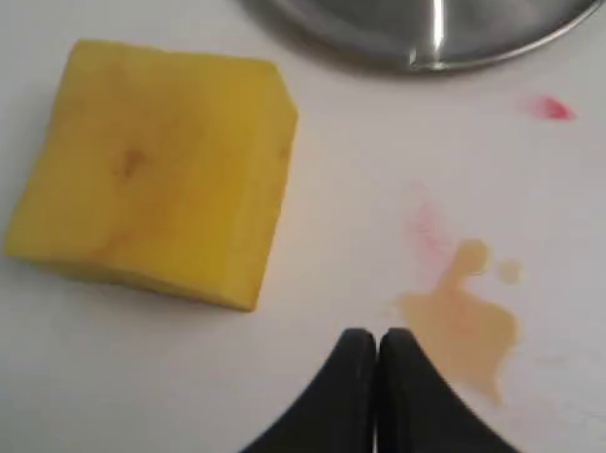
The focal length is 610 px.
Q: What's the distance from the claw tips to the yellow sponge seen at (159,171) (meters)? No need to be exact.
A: approx. 0.19 meters
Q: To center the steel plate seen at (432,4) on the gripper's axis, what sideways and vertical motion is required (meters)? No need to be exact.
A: 0.04 meters to the right and 0.07 meters up
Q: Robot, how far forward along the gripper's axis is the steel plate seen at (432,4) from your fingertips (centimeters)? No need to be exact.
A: approx. 29 centimeters
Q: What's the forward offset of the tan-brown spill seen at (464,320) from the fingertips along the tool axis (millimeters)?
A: approx. 182 millimeters
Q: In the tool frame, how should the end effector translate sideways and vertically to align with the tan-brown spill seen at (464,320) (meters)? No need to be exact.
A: 0.05 meters to the right and 0.08 meters down
